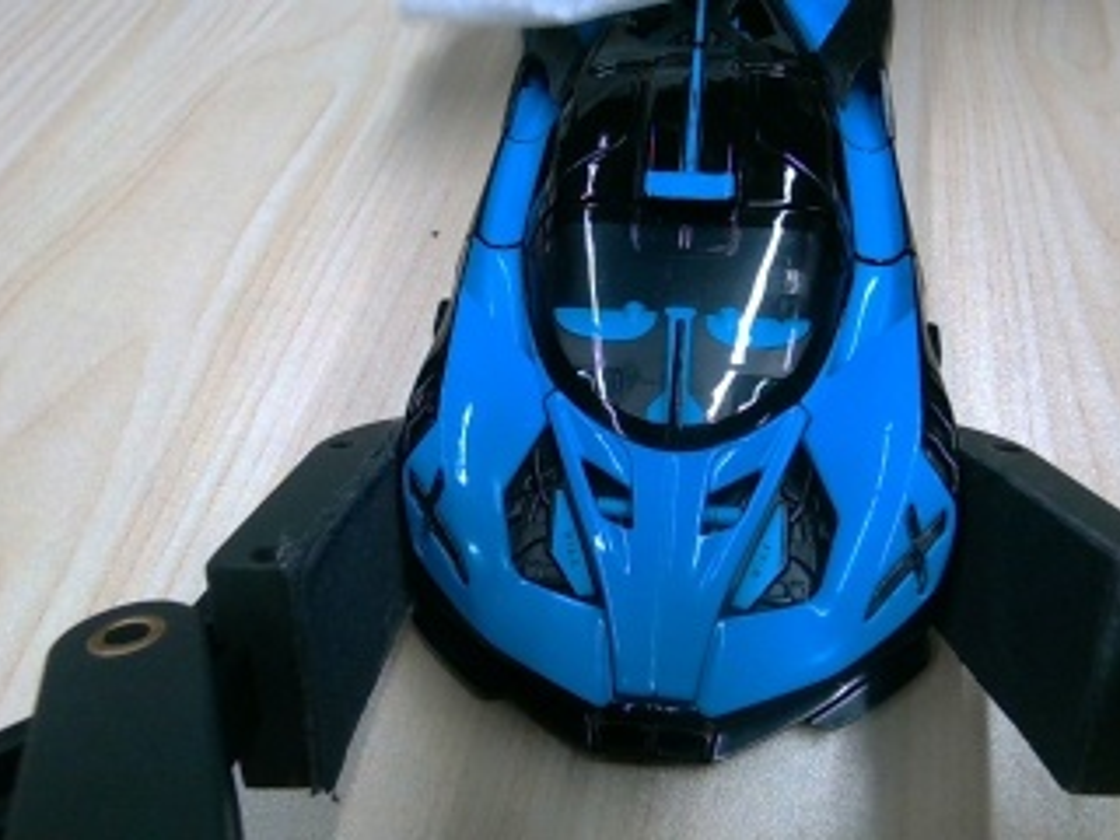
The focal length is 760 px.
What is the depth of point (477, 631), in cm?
7.9
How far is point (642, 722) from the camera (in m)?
0.074
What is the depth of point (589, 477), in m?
0.081
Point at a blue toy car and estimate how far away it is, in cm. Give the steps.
Position in the image: (680, 442)
Edges: (418, 379), (939, 379)
Apparent span = 939 - 418 = 521 px
Actual span ≈ 5.9 cm
Distance from the camera = focal length * actual span / apparent span = 760 * 5.9 / 521 = 8.6 cm
